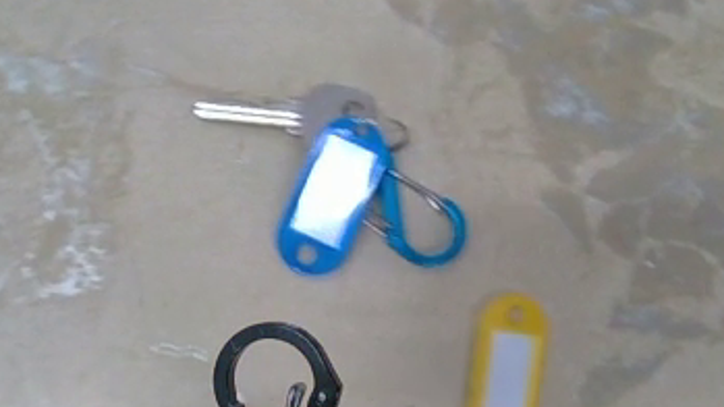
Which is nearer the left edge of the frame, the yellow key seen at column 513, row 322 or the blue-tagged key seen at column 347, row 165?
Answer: the blue-tagged key
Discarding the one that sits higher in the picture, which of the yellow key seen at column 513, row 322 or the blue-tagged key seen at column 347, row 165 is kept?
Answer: the yellow key
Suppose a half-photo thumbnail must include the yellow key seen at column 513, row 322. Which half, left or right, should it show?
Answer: right
